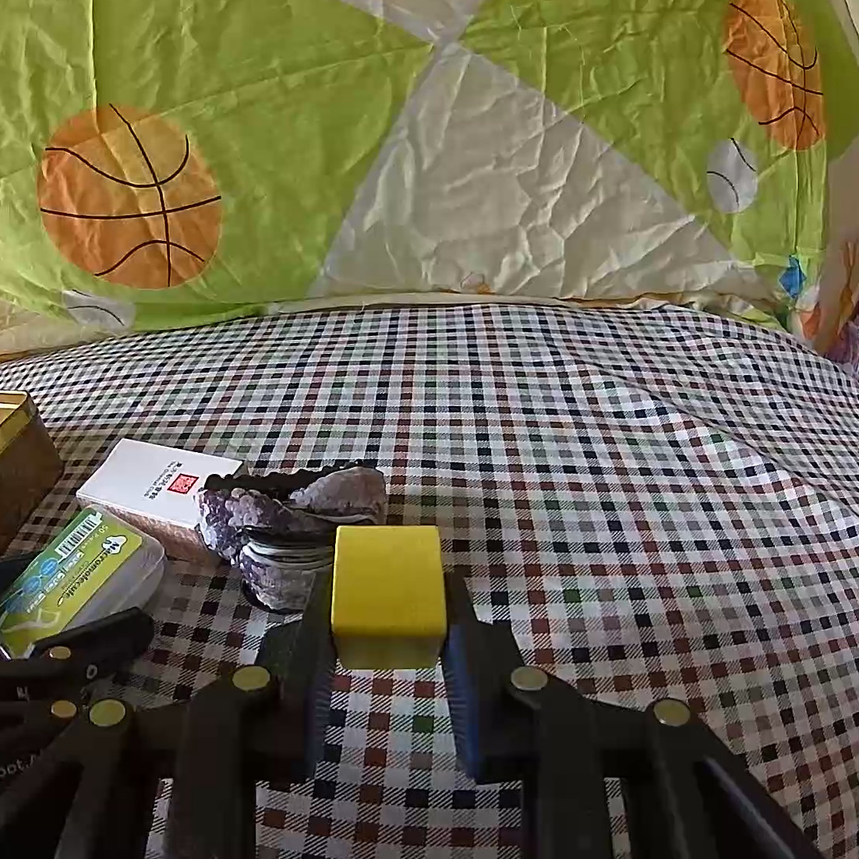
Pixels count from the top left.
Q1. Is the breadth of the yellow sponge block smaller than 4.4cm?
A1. yes

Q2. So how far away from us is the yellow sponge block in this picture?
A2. 9.8cm

